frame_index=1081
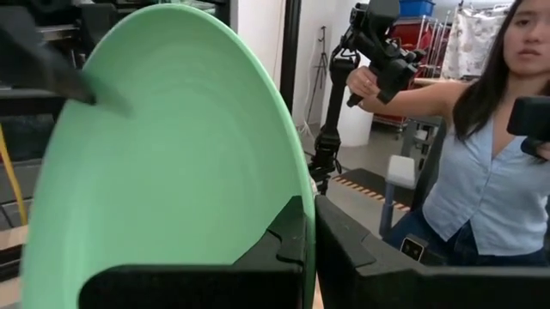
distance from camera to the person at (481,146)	0.756 m
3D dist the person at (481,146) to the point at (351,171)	2.304 m
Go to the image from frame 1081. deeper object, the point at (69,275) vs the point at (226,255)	The point at (69,275)
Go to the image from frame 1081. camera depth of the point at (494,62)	0.717 m
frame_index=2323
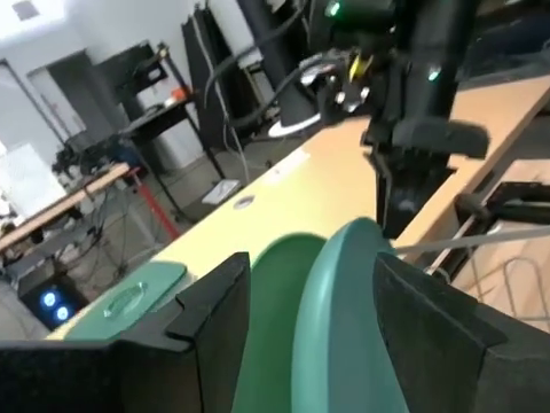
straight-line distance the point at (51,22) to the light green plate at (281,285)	4.764 m
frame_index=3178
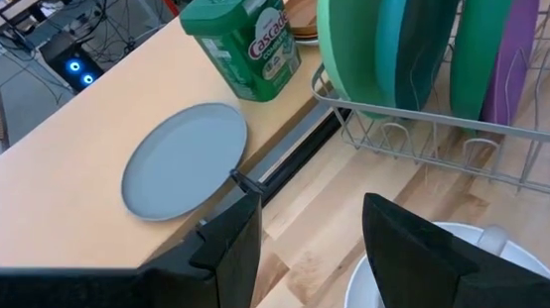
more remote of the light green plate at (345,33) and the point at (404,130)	The point at (404,130)
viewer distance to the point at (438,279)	0.063 m
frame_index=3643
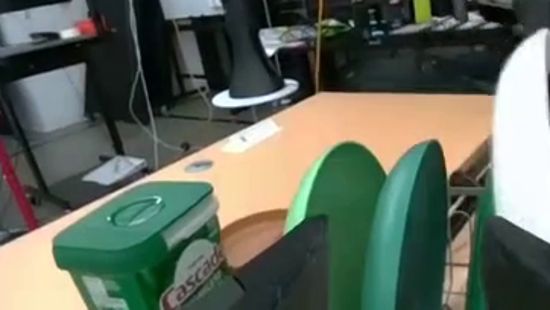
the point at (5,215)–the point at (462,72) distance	2.776 m
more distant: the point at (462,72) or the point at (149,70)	The point at (149,70)
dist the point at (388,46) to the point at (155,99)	2.167 m
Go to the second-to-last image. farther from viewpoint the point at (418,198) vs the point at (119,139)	The point at (119,139)
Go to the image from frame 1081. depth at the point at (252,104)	0.133 m
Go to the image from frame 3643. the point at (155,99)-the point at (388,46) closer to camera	The point at (388,46)
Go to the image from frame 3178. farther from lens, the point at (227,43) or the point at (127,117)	The point at (127,117)
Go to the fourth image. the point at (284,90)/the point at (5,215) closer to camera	The point at (284,90)
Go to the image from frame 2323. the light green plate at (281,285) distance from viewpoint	0.301 m
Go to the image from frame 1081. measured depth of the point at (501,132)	0.729 m
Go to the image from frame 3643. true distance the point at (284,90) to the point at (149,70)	2.208 m
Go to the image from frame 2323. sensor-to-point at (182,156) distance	4.214 m
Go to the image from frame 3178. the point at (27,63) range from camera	2.623 m
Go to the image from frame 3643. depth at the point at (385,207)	0.366 m
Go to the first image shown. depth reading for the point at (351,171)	3.039 m
